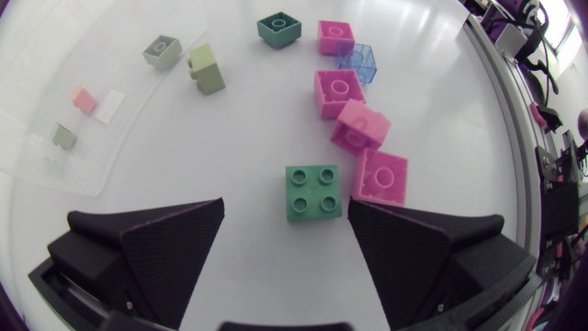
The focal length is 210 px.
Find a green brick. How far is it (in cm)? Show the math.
Pixel: (314, 190)
Opposite edges: (285, 194), (338, 191)
Apparent size = √((338 - 285)² + (194 - 191)²) = 53 px
Physical size ≈ 3.0 cm
Distance = focal length × physical size / apparent size = 210 × 3.0 / 53 = 11.9 cm
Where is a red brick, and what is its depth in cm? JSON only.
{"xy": [379, 176], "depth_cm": 12.2}
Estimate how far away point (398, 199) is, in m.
0.111
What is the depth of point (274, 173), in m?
0.141
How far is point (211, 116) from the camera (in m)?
0.160
